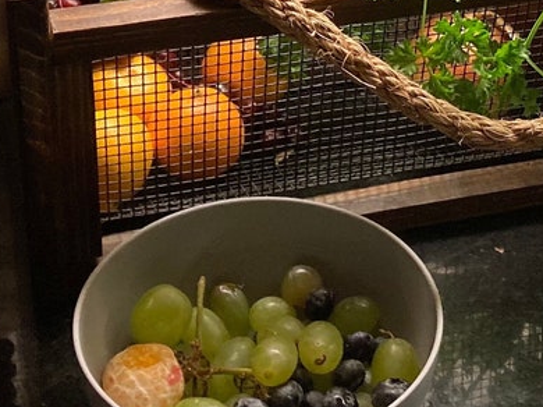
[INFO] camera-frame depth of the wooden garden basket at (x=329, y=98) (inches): 33
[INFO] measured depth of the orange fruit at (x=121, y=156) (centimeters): 80
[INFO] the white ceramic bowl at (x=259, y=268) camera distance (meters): 0.76
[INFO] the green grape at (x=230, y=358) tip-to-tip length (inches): 1
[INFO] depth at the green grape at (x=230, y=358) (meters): 0.71
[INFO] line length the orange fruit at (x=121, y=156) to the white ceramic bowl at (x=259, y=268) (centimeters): 9
